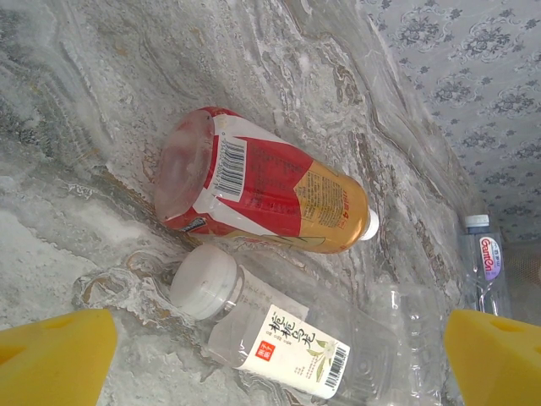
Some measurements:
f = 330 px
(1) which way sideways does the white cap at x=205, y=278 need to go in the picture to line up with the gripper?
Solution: Right
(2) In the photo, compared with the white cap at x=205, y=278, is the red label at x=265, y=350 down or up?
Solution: Down
